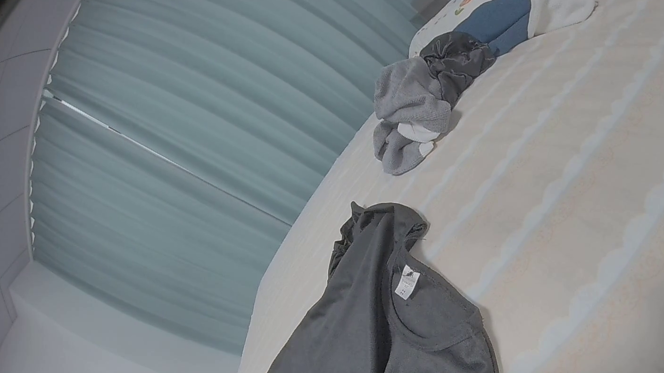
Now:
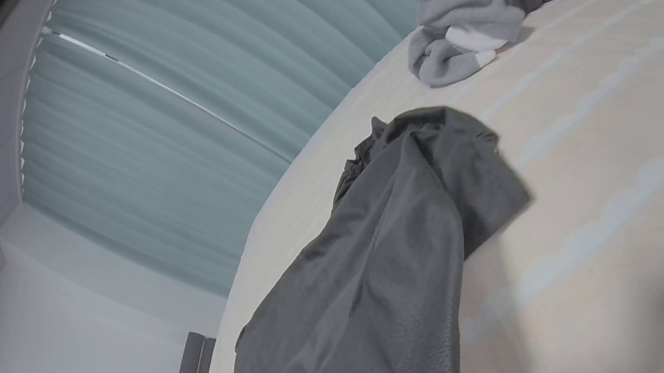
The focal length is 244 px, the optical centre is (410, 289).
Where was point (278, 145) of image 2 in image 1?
[276, 210]
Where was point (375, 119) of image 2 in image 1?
[353, 203]
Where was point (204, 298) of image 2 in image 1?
[214, 355]
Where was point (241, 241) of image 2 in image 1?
[248, 300]
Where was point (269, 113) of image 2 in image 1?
[266, 182]
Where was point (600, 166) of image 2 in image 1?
[481, 243]
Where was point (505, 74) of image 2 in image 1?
[437, 166]
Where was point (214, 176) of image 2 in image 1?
[219, 241]
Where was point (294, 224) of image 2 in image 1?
[299, 288]
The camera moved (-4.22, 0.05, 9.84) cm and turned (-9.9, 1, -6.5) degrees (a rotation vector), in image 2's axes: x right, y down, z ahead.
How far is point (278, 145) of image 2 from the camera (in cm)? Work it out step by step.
In image 1: (276, 210)
Lens distortion: too large to triangulate
Depth: about 126.0 cm
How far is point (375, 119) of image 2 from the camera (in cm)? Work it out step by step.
In image 1: (353, 203)
Lens distortion: too large to triangulate
Depth: about 31.5 cm
